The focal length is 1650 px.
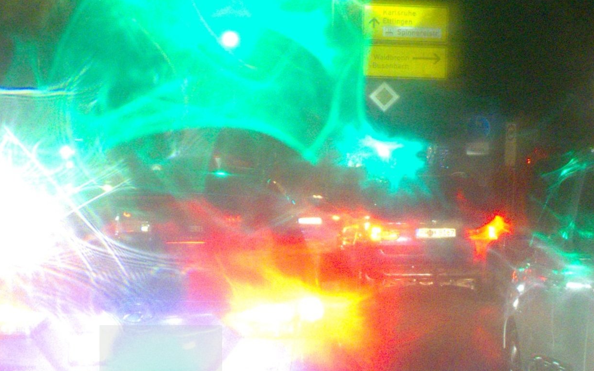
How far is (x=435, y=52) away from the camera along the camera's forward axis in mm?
43489

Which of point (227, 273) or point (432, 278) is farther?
point (432, 278)

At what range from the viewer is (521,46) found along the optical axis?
1712 inches

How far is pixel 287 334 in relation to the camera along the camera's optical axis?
622 centimetres

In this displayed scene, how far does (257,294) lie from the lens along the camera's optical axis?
20.2 feet

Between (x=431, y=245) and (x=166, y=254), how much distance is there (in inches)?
598

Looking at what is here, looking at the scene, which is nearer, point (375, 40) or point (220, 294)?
point (220, 294)

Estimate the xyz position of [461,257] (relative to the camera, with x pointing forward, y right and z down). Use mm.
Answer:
(21140, 2100, 912)

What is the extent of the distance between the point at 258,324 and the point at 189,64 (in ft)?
3.26

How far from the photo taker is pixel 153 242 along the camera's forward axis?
20.2 feet

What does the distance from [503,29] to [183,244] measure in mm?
37993

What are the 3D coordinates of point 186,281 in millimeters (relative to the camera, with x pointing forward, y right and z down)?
(6155, -413, 357)

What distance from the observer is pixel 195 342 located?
6143mm

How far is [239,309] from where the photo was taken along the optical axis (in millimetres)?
6148

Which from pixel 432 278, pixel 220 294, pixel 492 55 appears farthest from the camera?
pixel 492 55

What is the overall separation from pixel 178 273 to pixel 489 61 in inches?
1338

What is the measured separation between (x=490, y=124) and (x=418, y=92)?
427 cm

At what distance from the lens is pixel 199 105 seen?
6.20m

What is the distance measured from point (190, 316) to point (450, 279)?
15.1 meters

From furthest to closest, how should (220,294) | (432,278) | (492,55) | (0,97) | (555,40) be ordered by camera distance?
(555,40) → (492,55) → (432,278) → (0,97) → (220,294)

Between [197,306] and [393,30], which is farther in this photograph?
[393,30]

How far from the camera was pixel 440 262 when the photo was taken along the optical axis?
69.4 feet

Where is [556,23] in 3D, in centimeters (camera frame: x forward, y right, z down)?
(4313, 674, -417)
